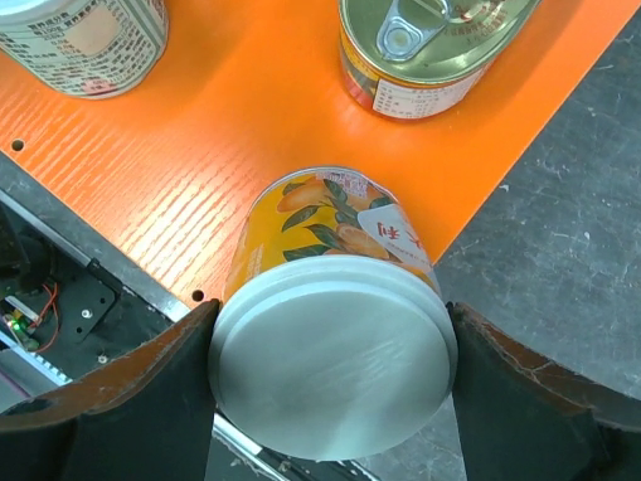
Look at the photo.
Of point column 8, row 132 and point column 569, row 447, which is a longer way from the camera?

point column 8, row 132

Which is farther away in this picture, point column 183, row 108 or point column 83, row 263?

point column 83, row 263

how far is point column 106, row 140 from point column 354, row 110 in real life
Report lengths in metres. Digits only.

0.107

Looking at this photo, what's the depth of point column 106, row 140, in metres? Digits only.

0.214

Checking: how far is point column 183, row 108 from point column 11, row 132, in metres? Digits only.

0.073

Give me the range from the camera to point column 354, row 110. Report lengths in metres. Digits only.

0.215

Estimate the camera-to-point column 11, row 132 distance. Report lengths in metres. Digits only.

0.215

